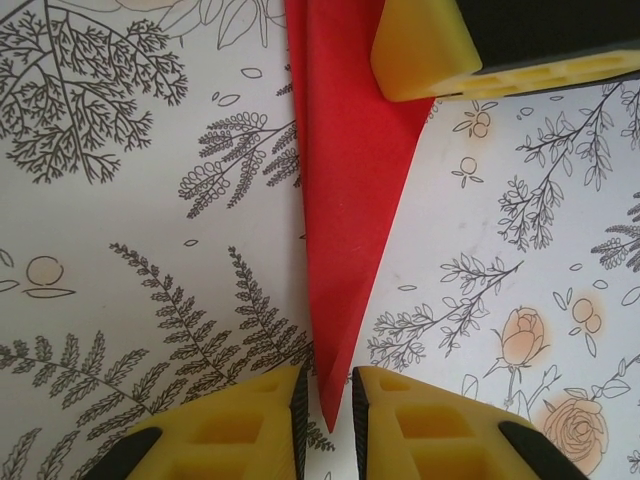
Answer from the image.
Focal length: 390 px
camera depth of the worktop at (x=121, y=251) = 96 mm.
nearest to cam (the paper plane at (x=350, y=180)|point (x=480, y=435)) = Point (x=480, y=435).
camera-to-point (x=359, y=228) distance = 111 mm.
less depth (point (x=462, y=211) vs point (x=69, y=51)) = Point (x=69, y=51).
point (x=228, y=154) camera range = 104 mm.
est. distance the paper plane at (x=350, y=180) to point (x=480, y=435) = 71 mm.
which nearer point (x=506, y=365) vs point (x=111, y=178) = Point (x=111, y=178).
